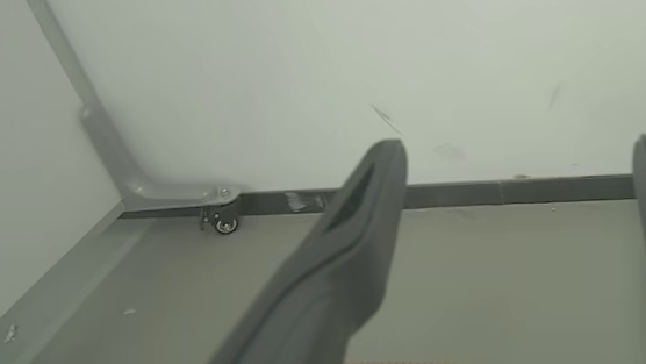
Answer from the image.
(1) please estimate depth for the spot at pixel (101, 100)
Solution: 1.067m
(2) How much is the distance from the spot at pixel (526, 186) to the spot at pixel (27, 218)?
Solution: 0.731m
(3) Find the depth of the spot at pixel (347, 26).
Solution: 0.822m
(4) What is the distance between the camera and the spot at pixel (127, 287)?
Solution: 1.037m
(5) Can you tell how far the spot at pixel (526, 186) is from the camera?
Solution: 0.857m
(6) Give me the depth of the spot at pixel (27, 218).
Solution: 0.969m
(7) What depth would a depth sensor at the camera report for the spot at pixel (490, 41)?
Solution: 0.749m
